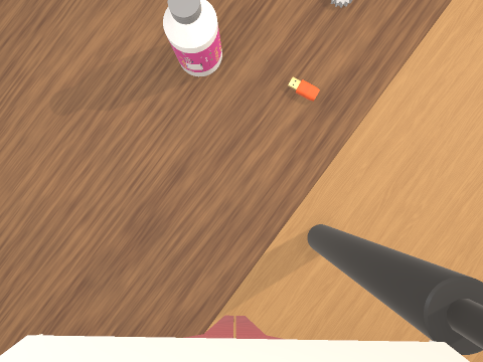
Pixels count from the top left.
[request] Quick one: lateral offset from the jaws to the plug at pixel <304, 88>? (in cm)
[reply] Right 8.4 cm
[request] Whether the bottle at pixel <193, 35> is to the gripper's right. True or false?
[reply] False
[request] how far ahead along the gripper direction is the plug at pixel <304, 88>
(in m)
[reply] 0.278 m
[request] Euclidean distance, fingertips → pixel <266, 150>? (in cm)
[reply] 30.4 cm
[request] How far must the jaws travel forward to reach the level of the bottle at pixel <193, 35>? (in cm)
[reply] 19.6 cm
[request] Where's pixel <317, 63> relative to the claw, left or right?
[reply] Right
